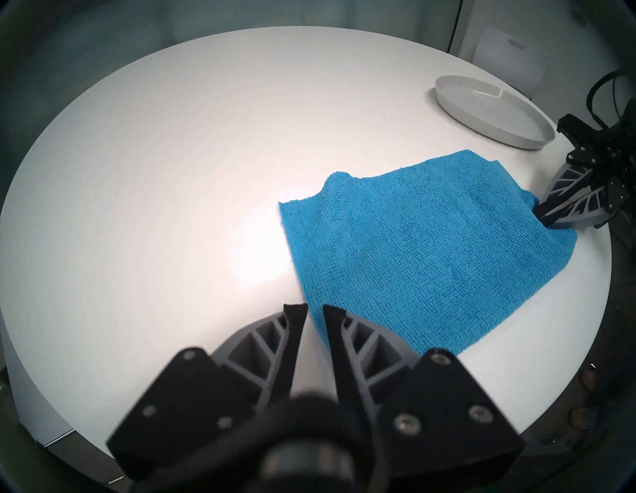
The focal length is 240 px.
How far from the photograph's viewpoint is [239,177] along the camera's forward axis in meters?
0.201

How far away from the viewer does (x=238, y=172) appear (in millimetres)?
204

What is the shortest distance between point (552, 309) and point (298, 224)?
190 millimetres

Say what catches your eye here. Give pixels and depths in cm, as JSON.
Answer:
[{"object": "plate", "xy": [489, 109], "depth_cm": 31.6}, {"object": "napkin", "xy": [430, 247], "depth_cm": 16.1}]

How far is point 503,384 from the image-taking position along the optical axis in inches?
4.44

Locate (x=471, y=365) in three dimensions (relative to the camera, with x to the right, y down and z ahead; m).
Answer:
(0.085, 0.066, 0.120)

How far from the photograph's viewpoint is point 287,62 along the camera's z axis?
0.380m

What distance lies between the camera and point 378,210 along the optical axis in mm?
181

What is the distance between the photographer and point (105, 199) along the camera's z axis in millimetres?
181

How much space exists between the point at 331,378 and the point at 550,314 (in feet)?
0.508

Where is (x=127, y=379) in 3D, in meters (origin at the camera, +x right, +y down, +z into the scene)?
(-0.099, 0.071, 0.108)

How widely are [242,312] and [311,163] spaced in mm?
142

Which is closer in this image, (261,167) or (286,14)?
(261,167)

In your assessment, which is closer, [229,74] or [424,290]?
[424,290]

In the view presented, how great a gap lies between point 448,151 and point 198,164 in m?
0.247

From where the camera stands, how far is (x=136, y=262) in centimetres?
14.9

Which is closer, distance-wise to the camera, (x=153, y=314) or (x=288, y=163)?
(x=153, y=314)

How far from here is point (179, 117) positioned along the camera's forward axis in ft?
0.852
